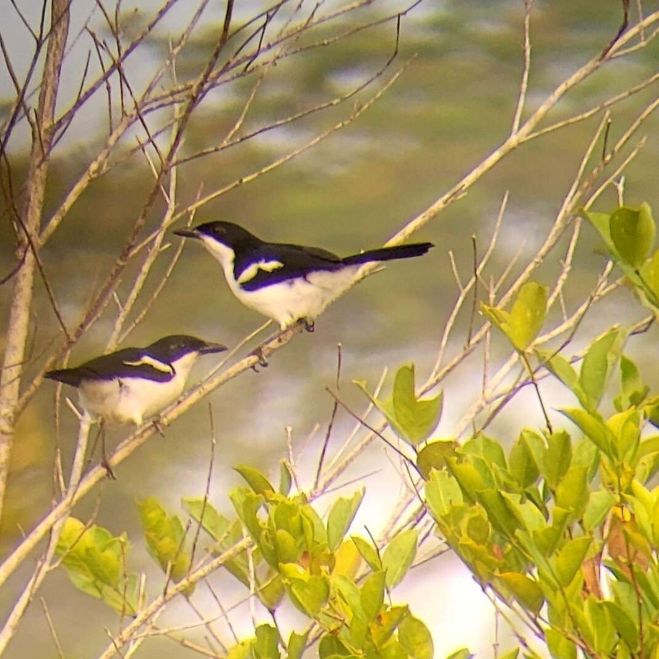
**Question:** What is the depth value of the bird at pixel [286, 271]? Answer in a sentence.
**Answer:** The image puts the bird at pixel [286, 271] at a depth of 3.7 feet.

**Question:** How far is pixel [279, 227] from where the picture was taken? Tell me briefly.
**Answer:** The camera is separated from pixel [279, 227] by 4.2 feet.

**Question:** What is the direct line distance between the bird at pixel [286, 271] and pixel [279, 227]? Answer in a sentence.
**Answer:** Between the bird at pixel [286, 271] and pixel [279, 227], the distance is 0.4 feet.

**Question:** How far away from the viewer does pixel [346, 86] sit? Tell me briefly.
**Answer:** The z-distance from the camera to pixel [346, 86] is 4.2 feet.

**Question:** From this vantage point, how far off is pixel [138, 168]? Tell me briefly.
**Answer:** The camera is separated from pixel [138, 168] by 4.2 feet.

